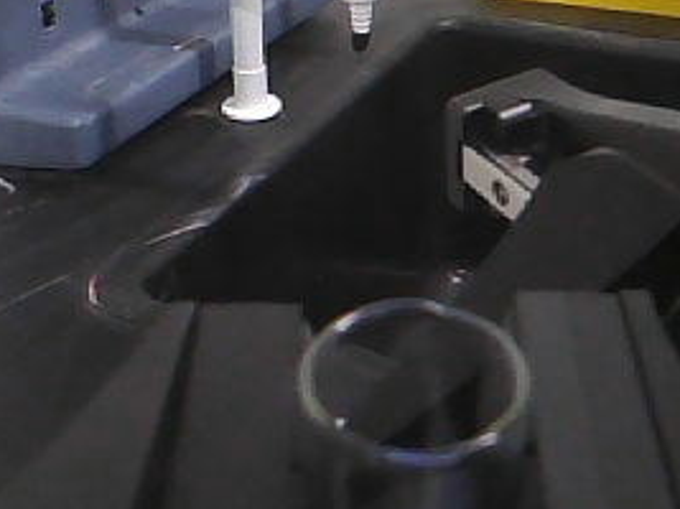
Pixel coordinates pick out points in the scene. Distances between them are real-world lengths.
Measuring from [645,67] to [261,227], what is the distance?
0.383 meters

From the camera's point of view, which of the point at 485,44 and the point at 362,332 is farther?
the point at 485,44

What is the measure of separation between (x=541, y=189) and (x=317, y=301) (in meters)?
0.728

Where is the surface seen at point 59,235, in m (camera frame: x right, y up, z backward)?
(-0.173, 0.013, -0.794)

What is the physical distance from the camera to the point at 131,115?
2.841ft

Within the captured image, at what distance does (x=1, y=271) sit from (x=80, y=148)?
0.108m

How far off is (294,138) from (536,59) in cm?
28.6

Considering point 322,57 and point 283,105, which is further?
point 322,57

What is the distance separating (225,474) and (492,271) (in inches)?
4.36

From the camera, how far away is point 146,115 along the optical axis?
0.884 m

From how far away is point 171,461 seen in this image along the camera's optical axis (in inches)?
3.78

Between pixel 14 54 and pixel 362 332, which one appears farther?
pixel 14 54

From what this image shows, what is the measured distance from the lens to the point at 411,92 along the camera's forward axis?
1053 mm

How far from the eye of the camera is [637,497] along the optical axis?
0.092m

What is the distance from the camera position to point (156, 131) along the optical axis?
91.7cm

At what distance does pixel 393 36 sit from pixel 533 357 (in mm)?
985

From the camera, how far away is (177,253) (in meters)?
0.774

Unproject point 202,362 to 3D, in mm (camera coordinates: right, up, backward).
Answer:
(-12, -9, -109)

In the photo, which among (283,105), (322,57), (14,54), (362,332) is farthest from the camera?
(322,57)

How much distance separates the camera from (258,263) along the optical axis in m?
0.854

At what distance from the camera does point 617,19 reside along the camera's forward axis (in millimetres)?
1089

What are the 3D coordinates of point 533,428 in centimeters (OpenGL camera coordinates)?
(1.5, -1.3, -9.7)

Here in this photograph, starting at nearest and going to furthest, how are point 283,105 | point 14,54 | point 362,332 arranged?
1. point 362,332
2. point 14,54
3. point 283,105
